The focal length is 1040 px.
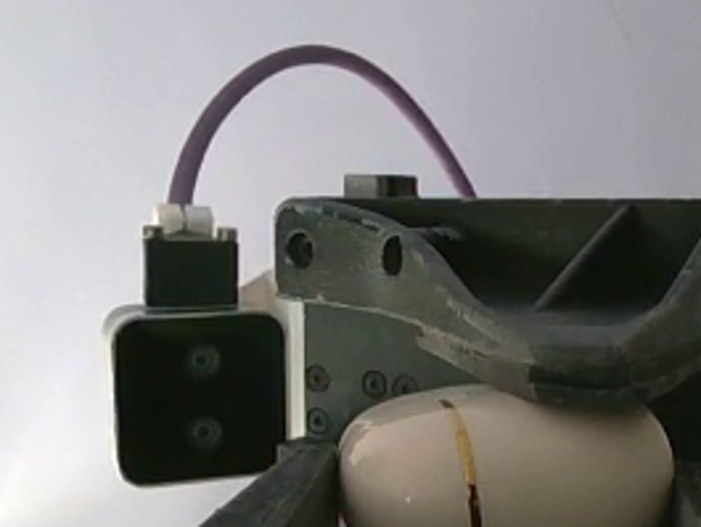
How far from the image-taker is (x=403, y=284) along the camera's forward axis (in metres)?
0.192

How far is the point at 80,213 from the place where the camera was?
2.462 ft

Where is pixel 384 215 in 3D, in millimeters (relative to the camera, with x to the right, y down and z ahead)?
(8, -10, 220)

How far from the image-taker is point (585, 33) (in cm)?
66.1

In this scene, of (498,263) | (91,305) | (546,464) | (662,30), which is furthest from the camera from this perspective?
(91,305)

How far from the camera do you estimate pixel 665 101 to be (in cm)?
67.5

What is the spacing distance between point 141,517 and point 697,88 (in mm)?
555

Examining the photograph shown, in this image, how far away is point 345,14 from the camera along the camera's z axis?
2.203 feet

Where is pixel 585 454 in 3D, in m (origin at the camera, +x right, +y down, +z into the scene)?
(0.029, 0.023, 0.123)

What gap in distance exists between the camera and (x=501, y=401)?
132 millimetres

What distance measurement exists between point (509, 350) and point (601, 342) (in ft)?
0.047

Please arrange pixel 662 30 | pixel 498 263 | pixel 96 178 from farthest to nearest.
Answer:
pixel 96 178 > pixel 662 30 > pixel 498 263

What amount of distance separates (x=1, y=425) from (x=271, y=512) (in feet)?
2.552

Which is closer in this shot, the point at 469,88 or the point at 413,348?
the point at 413,348

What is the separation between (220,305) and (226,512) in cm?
15.1

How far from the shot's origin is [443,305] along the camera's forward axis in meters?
0.172

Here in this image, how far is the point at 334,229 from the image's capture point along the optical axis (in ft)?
0.701

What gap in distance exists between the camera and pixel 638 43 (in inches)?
25.97

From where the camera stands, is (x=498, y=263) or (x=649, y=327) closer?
(x=649, y=327)

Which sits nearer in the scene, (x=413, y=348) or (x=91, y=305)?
(x=413, y=348)

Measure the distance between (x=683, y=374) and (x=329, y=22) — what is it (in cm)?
56.5

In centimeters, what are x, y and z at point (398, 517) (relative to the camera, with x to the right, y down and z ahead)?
(0.6, 3.2, 12.9)
